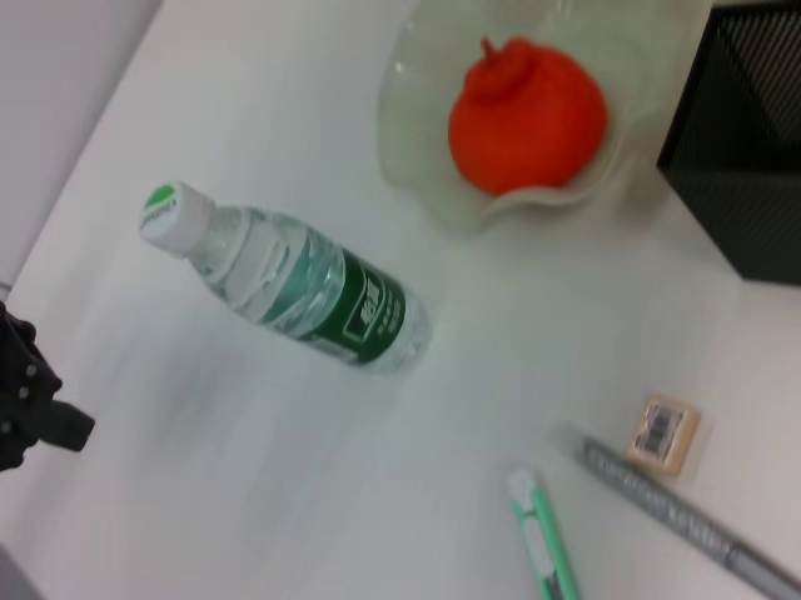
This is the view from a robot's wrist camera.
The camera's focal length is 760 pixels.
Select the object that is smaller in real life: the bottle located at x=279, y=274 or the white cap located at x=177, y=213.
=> white cap
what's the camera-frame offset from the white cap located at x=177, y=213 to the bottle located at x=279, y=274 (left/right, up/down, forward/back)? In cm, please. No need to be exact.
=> right by 4, down by 3, forward by 4
